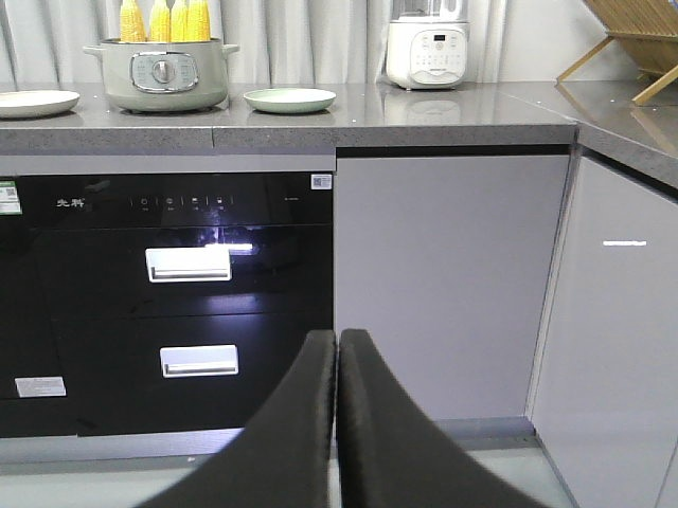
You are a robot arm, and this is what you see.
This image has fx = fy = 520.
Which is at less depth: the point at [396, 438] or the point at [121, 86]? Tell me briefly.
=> The point at [396, 438] is closest.
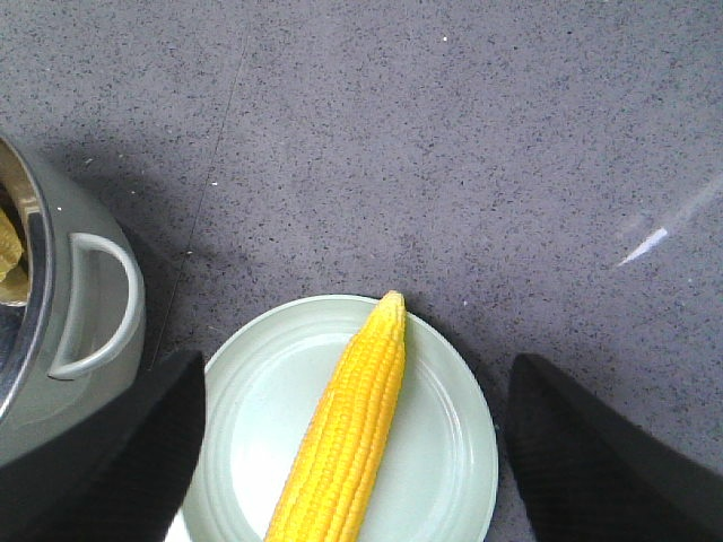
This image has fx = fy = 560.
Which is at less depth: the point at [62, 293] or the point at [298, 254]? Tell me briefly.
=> The point at [62, 293] is closest.
